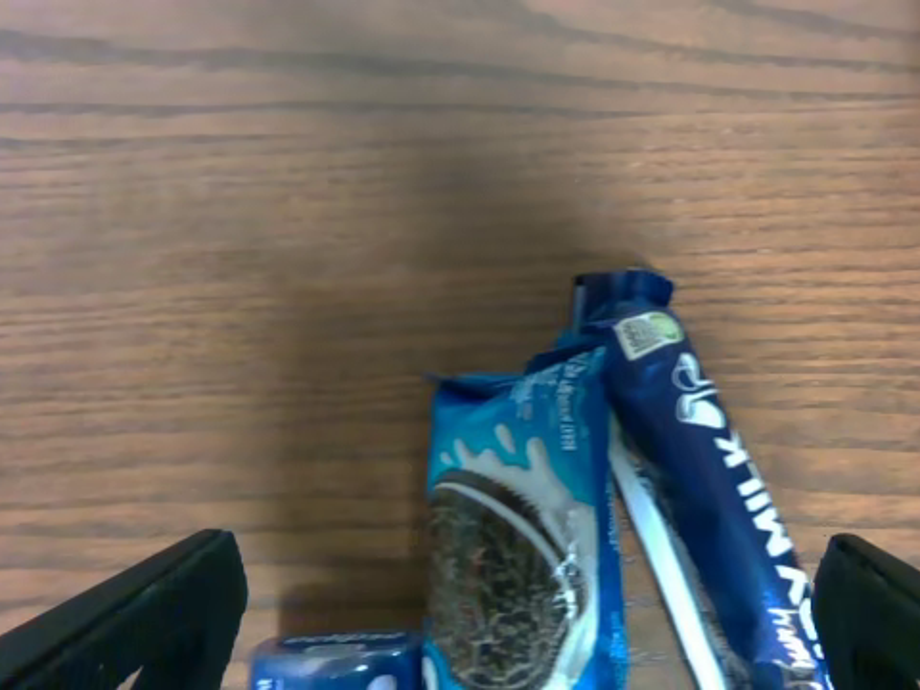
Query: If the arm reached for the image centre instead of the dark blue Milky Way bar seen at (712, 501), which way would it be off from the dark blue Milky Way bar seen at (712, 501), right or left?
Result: Left
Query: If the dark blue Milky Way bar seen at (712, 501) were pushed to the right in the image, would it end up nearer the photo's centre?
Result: No
